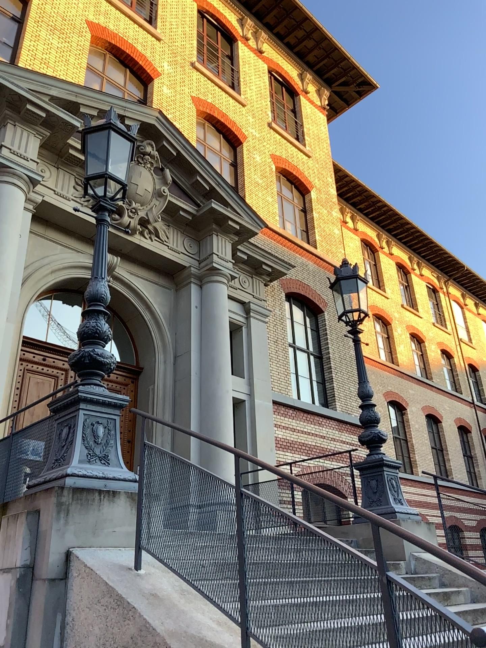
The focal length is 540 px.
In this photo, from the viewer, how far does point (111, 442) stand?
4.13 metres

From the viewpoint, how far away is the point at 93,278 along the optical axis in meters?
4.77

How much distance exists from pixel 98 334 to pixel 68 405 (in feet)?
2.09

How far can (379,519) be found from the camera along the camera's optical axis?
2.01 metres

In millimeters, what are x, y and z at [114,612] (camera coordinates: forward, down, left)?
(2938, 1613, 699)

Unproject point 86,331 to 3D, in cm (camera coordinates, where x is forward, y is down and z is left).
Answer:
(466, 12, 135)

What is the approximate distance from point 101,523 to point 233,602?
4.27 feet

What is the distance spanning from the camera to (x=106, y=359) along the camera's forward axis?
4.51 meters

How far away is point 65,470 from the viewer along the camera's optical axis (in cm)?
381

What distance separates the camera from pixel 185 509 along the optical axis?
3.22 metres

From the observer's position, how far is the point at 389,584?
6.35 ft

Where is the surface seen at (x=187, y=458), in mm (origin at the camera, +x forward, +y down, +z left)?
(3338, 874, 339)

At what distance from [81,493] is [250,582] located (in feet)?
5.02

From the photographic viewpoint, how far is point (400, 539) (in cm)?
193

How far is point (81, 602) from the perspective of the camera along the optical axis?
3.17 metres

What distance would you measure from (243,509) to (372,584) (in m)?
0.92
